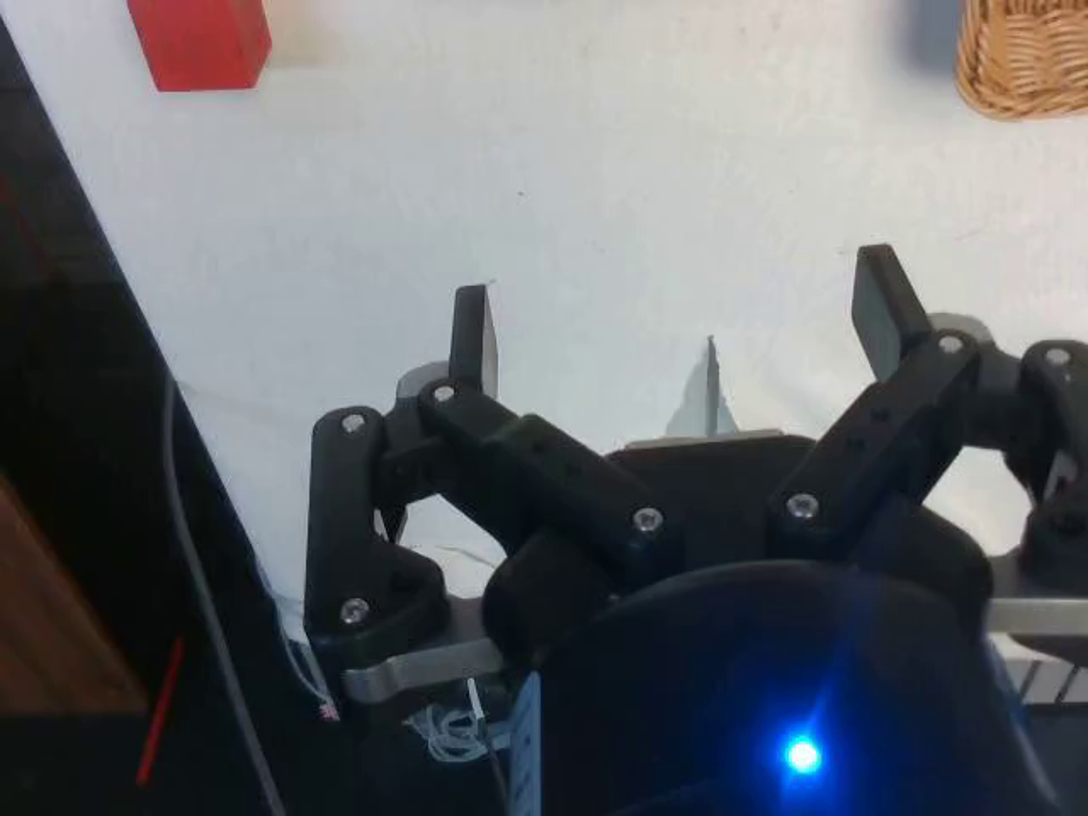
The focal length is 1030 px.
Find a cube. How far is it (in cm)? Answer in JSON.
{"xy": [199, 41], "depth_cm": 50.1}
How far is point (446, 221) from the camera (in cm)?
63.5
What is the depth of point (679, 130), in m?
0.587
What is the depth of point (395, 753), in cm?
115.0
